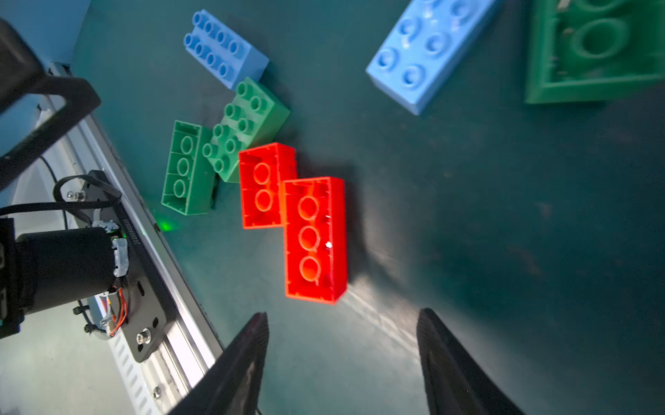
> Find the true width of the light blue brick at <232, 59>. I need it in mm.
~33 mm
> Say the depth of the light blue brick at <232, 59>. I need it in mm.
~167 mm
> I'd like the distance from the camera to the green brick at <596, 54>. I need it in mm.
~92 mm
